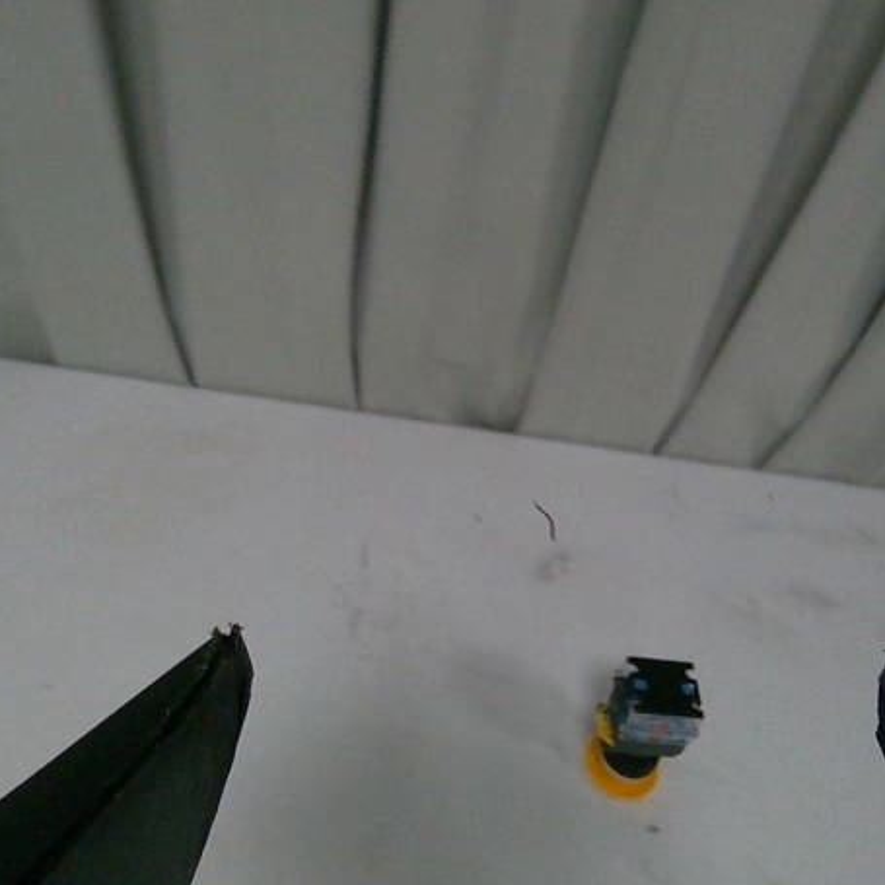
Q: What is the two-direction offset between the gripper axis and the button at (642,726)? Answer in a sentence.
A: Aligning the claw with the button at (642,726) in gripper coordinates takes 6.2 centimetres to the right and 19.7 centimetres down.
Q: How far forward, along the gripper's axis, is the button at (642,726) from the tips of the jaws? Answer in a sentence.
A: Measured along the approach axis, the fingertips are short of the button at (642,726) by 16.4 centimetres.
